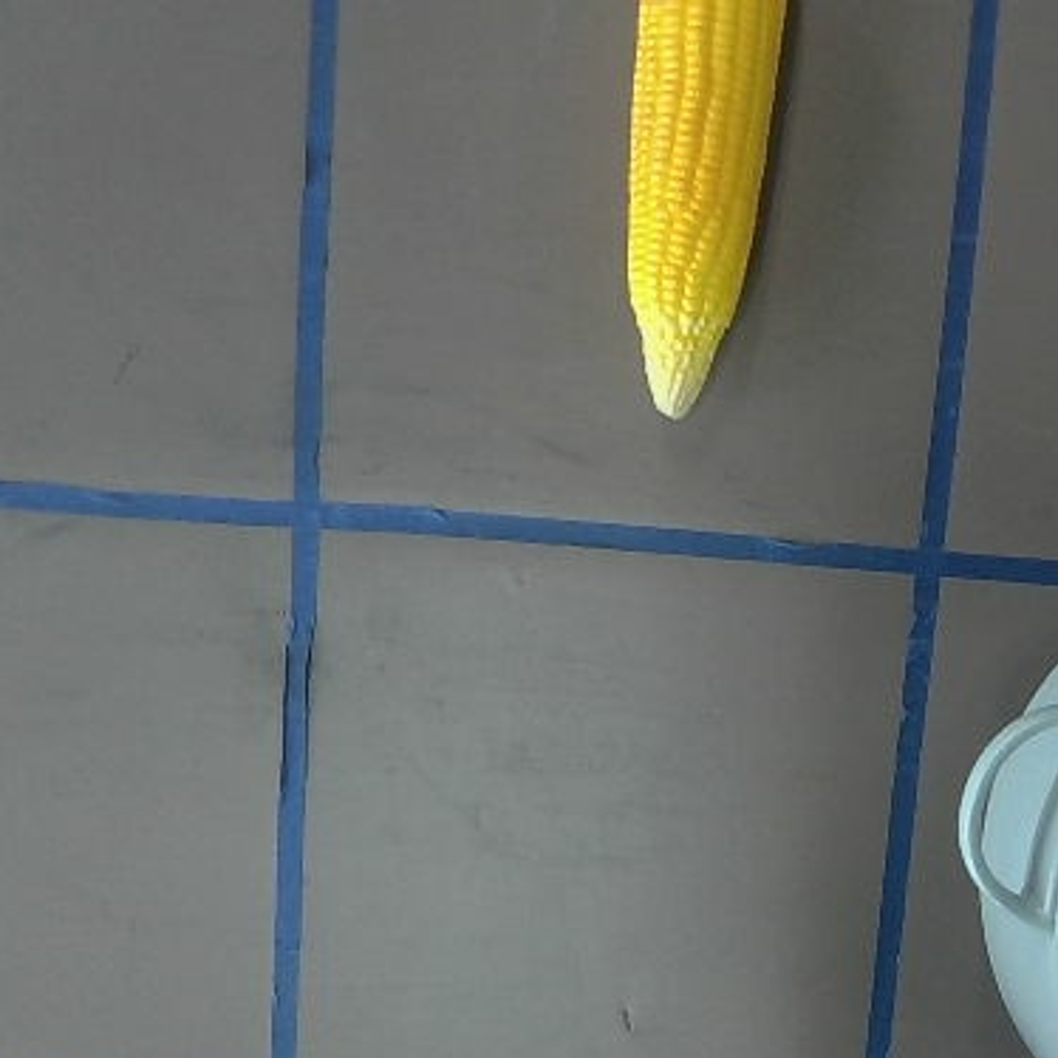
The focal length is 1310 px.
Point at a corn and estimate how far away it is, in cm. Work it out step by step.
Location: (705, 72)
Edge pixels: (629, 199), (756, 212)
Size in pixels = sqrt((756 - 629)^2 + (212 - 199)^2) = 128 px
Actual size: about 4.5 cm
Depth = focal length * actual size / size in pixels = 1310 * 4.5 / 128 = 46.1 cm
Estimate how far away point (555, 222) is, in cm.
48.8
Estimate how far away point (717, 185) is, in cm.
45.3
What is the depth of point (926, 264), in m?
0.491
